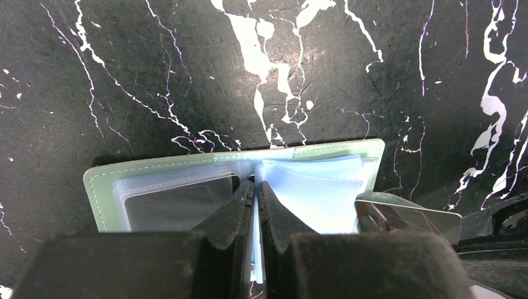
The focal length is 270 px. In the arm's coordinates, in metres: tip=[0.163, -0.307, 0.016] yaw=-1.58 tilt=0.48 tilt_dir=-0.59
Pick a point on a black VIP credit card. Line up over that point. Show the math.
Black VIP credit card: at (381, 217)
Where the gripper would land: (253, 181)
Offset right in the image ≈ 0.069 m
Offset up in the image ≈ -0.019 m
Image right, in the arm's axes = (cos(yaw), sin(yaw)) = (cos(-1.58), sin(-1.58)) = (-0.009, -1.000)
Image up, in the arm's axes = (-sin(yaw), cos(yaw)) = (1.000, -0.009)
Move = offset right × image right + offset up × image up = 0.069 × (-0.009, -1.000) + (-0.019) × (1.000, -0.009) = (-0.020, -0.069) m
Target = tip + move = (0.163, -0.307) + (-0.020, -0.069) = (0.143, -0.376) m
Distance to move = √((-0.020)² + (-0.069)²) = 0.072 m
Already lined up (within 0.02 m)? 0.072 ≥ 0.02, so no
